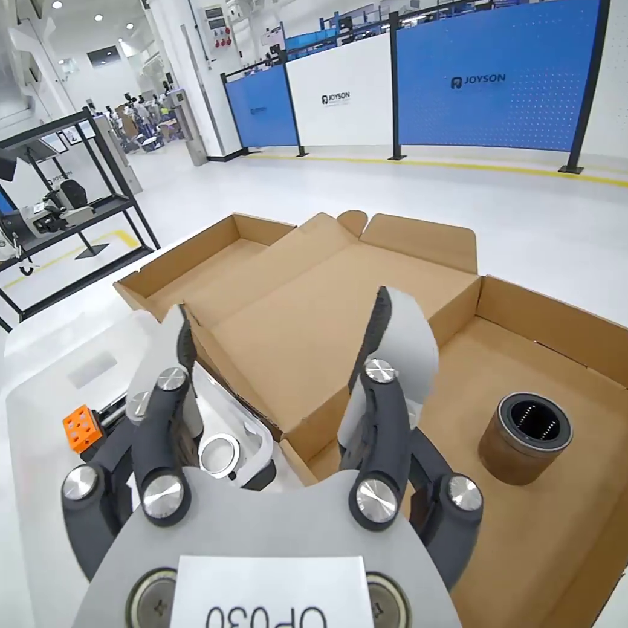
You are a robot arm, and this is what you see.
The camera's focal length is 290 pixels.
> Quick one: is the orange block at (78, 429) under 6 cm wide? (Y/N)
Y
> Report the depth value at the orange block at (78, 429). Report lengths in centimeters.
34.2 cm
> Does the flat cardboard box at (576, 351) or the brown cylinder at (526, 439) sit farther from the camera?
the flat cardboard box
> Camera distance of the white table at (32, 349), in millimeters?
590 mm
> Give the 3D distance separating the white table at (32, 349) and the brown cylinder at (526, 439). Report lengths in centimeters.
79.3 cm
